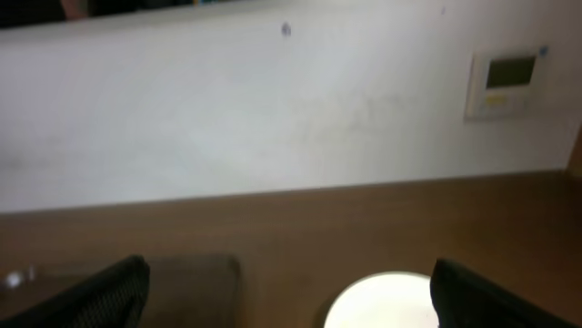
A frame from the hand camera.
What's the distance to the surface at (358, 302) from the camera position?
approximately 364 mm
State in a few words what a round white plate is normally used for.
Serving food
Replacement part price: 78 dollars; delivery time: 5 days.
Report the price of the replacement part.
The replacement part costs 78 dollars.
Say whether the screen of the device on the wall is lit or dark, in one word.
Dark
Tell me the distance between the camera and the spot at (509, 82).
approximately 554 mm
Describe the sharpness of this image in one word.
Blurry
